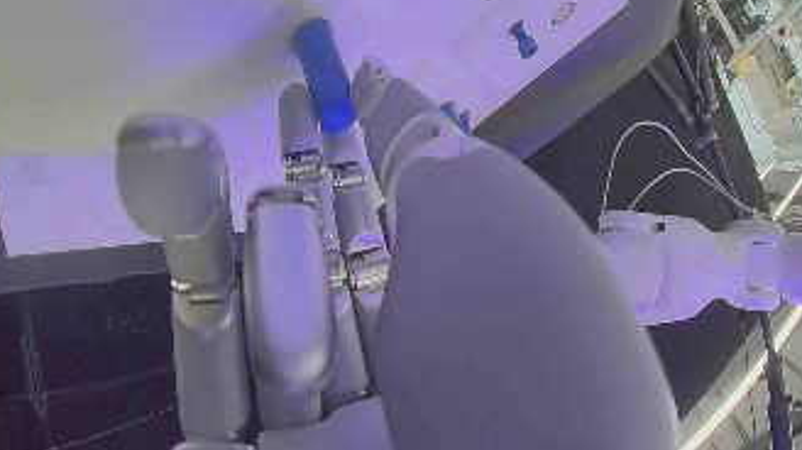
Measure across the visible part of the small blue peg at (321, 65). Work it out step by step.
Actual size ≈ 4.6 cm
Edge pixels: (307, 20), (342, 130)
Size in the image = √((342 − 307)² + (130 − 20)²) = 115 px
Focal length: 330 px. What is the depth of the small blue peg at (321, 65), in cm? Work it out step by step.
Depth = focal length × actual size ÷ size in the image = 330 × 4.6 ÷ 115 = 13.2 cm
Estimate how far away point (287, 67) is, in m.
0.155
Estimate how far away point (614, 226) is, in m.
0.365
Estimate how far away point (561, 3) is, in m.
0.226
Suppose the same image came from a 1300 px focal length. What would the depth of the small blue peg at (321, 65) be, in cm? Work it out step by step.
Depth = focal length × actual size ÷ size in the image = 1300 × 4.6 ÷ 115 = 52.0 cm
